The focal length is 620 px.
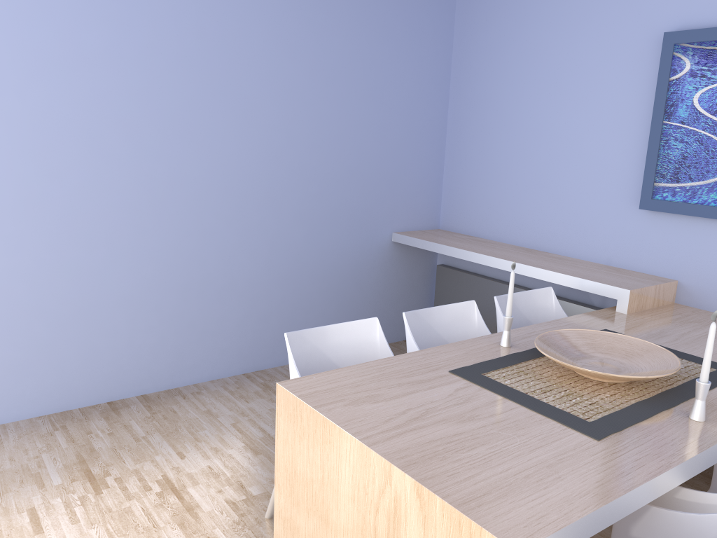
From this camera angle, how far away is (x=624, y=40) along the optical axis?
3.40 metres

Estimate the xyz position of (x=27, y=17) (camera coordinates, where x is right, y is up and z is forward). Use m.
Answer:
(-1.53, 1.16, 2.87)

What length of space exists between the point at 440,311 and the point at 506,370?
0.65 m

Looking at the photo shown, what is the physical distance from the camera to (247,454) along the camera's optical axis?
2.97 meters

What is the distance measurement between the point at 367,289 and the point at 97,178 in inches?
77.0

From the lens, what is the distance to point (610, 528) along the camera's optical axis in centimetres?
253

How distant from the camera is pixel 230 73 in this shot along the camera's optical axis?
3500mm

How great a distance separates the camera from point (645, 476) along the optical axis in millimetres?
1566

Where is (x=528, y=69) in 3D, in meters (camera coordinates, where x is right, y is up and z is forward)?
(1.08, 1.26, 3.93)

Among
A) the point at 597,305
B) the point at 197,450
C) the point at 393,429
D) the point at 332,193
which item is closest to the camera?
the point at 393,429

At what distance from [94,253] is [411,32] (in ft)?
8.17

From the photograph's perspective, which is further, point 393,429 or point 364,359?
point 364,359

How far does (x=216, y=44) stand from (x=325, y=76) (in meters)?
0.73

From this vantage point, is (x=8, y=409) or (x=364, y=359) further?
(x=8, y=409)

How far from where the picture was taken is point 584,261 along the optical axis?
3.69 metres

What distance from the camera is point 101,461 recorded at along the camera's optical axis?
285cm

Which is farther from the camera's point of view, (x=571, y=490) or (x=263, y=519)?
(x=263, y=519)

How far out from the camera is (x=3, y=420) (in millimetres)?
3159

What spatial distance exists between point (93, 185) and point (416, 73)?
2268 millimetres

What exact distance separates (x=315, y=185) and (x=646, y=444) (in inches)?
106

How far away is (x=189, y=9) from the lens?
10.8 ft

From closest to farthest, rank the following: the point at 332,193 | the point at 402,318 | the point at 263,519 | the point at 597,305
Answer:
the point at 263,519
the point at 597,305
the point at 332,193
the point at 402,318

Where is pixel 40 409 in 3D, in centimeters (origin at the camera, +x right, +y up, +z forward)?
(-167, -74, 325)
